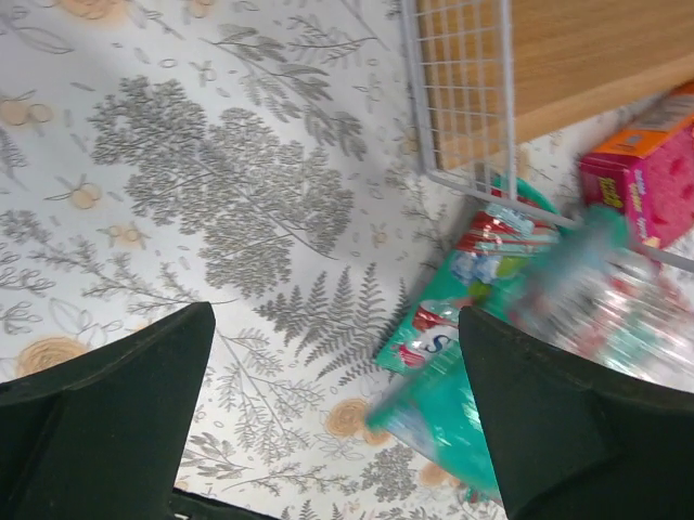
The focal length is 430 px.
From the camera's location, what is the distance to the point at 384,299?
12.60 inches

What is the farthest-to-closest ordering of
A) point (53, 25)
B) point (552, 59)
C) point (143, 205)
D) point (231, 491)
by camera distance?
1. point (231, 491)
2. point (552, 59)
3. point (143, 205)
4. point (53, 25)

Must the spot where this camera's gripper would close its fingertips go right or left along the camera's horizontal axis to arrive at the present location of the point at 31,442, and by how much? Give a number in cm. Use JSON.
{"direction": "left", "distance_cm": 4.5}

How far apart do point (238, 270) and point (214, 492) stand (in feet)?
0.629

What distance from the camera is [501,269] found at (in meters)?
0.310

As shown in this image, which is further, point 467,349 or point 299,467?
point 299,467

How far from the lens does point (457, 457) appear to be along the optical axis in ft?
0.624

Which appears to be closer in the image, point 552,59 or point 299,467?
point 552,59

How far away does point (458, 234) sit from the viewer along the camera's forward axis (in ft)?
1.058

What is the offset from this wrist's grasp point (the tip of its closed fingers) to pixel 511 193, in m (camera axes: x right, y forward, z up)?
(0.089, 0.066, 0.054)

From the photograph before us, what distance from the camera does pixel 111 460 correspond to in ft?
0.277

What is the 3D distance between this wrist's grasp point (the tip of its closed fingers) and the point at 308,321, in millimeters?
156

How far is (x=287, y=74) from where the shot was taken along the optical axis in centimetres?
23.4

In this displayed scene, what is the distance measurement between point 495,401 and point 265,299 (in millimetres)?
190

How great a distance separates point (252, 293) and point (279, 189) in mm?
70

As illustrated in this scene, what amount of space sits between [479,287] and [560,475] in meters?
0.238

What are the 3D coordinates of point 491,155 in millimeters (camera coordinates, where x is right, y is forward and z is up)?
(106, 293, 75)

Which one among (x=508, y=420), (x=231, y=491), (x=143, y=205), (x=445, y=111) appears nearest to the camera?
(x=508, y=420)

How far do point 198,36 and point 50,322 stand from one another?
17.7cm

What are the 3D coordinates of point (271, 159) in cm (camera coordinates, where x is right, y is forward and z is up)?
(-3.9, 24.9, 6.1)

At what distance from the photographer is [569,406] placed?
80mm

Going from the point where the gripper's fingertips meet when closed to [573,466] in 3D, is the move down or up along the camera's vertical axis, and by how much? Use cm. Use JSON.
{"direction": "down", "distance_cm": 2.0}

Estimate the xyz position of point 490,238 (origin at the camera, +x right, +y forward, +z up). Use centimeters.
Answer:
(10.7, 29.9, 1.8)

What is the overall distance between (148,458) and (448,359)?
123mm

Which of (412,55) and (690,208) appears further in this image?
(690,208)

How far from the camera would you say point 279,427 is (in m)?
0.331

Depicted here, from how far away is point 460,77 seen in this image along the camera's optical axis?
258mm
